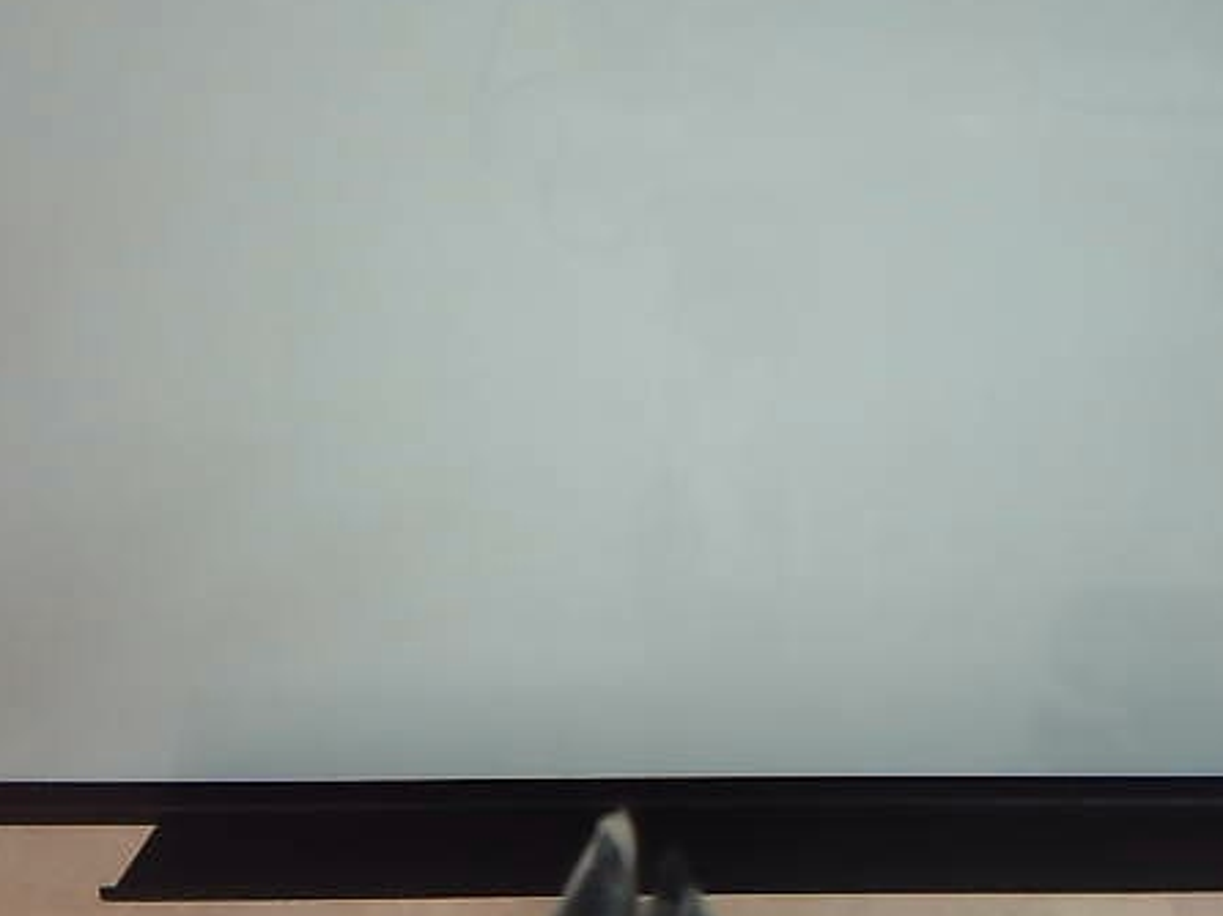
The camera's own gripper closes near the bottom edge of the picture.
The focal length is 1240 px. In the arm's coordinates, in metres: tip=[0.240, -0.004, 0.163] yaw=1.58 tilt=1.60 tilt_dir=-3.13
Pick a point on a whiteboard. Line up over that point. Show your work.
Whiteboard: pixel (618, 256)
Spot straight below the gripper: below the image
Offset right in the image ≈ -0.046 m
Offset up in the image ≈ 0.394 m
Image right, in the arm's axes = (cos(yaw), sin(yaw)) = (cos(1.58), sin(1.58)) = (-0.009, 1.000)
Image up, in the arm's axes = (-sin(yaw), cos(yaw)) = (-1.000, -0.009)
Move = offset right × image right + offset up × image up = -0.046 × (-0.009, 1.000) + 0.394 × (-1.000, -0.009) = (-0.394, -0.050) m
New position = tip + move = (0.240, -0.004) + (-0.394, -0.050) = (-0.154, -0.054) m
Length of the move = √((-0.394)² + (-0.050)²) = 0.397 m
Lined up before moving (within 0.02 m)? 0.397 ≥ 0.02, so no
